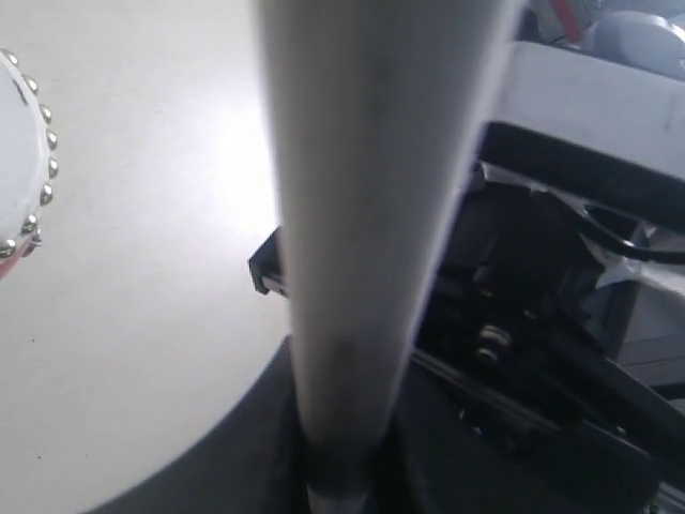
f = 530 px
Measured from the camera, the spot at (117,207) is 357mm away.
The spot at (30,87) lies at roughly 223mm from the camera.
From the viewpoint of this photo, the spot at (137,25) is 414mm away.
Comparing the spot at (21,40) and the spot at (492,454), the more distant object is the spot at (21,40).
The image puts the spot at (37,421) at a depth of 284mm.
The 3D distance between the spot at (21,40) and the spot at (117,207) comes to 117mm.
